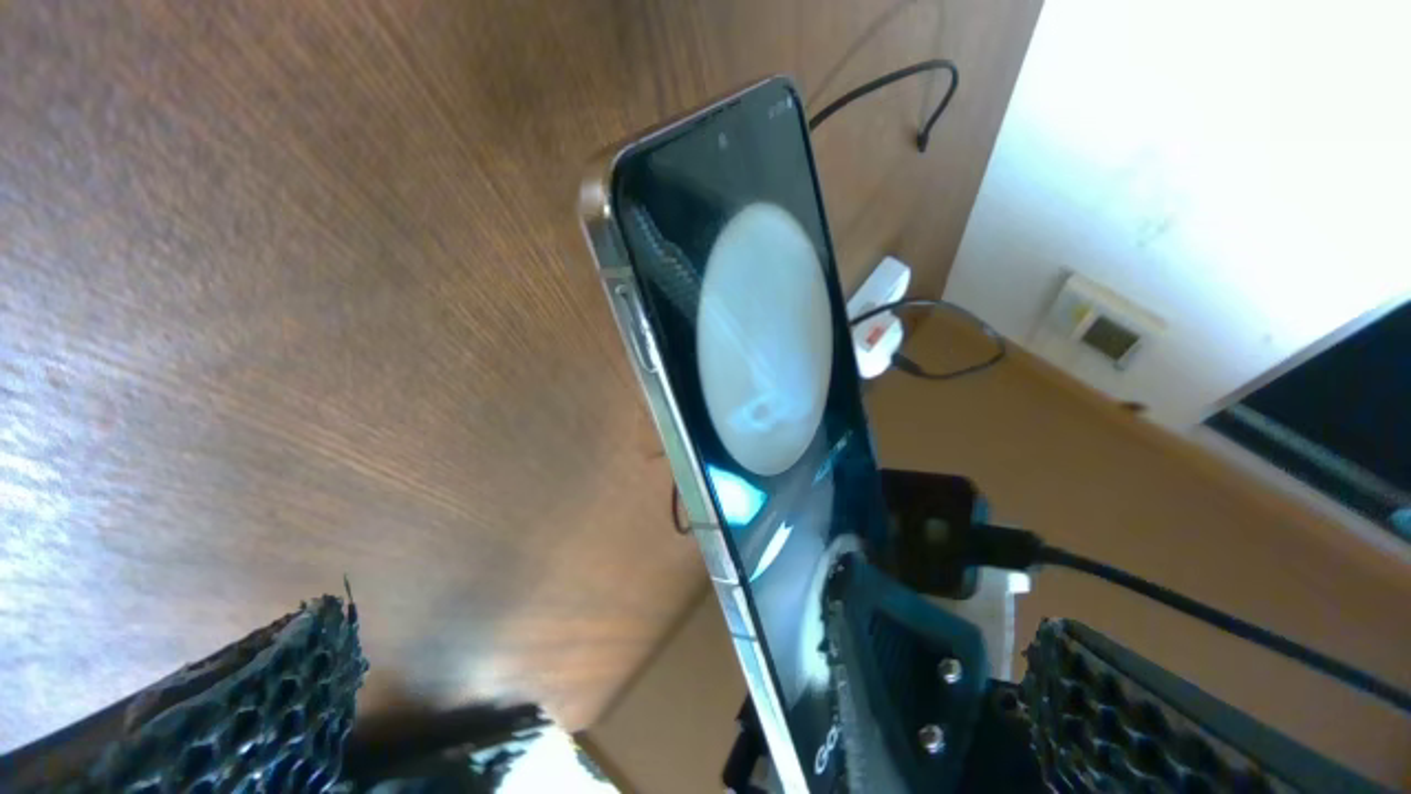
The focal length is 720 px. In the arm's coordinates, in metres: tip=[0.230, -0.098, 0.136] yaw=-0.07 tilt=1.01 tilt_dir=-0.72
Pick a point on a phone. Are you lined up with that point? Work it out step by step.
Phone: pixel (697, 199)
Going straight down, the gripper lands at: (125, 165)
Error right in the image ≈ 0.058 m
Error up in the image ≈ 0.011 m (as if seen from straight overhead; perspective puts the point's pixel below the landing spot)
Image right, in the arm's axes = (cos(yaw), sin(yaw)) = (cos(-0.07), sin(-0.07)) = (0.998, -0.070)
Image up, in the arm's axes = (-sin(yaw), cos(yaw)) = (0.070, 0.998)
Move = error right · image right + error up · image up = 0.058 · (0.998, -0.070) + 0.011 · (0.070, 0.998) = (0.059, 0.007) m
New position = tip + move = (0.230, -0.098) + (0.059, 0.007) = (0.289, -0.091) m
Length of the move = √(0.059² + 0.007²) = 0.059 m
Lined up (within 0.02 m)? 0.059 ≥ 0.02, so no
